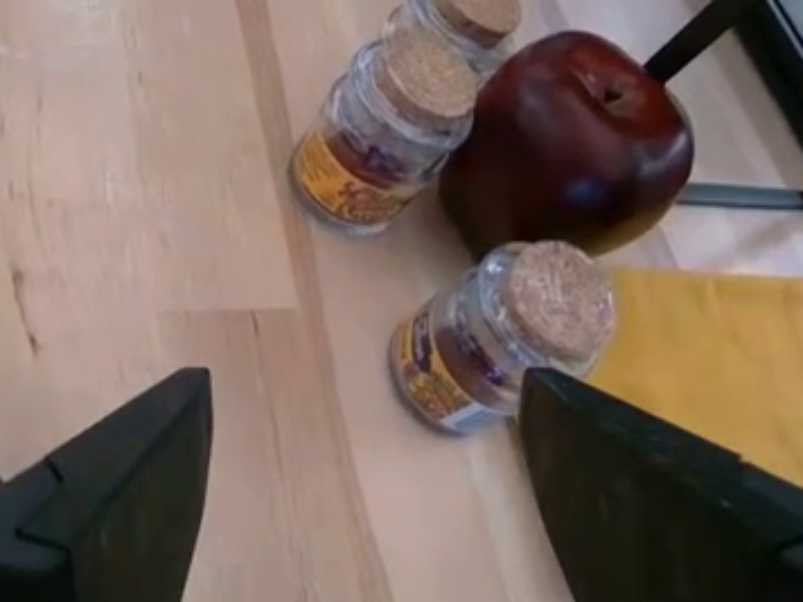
left or right of the jaws: the apple
Tell me briefly.
Right, that's it.
left or right of the jaws: the corked jar at (463, 3)
Tell me briefly.
Right, that's it.
left or right of the jaws: the small jar at (522, 319)
Tell me briefly.
Right, that's it.
Along the gripper's forward direction, how far do the fingertips have left to the corked jar at (463, 3)? Tell me briefly.
0.142m in the pointing direction.
How far must you still advance to be level with the apple? Tell me briefly.
The apple is 0.107m ahead.
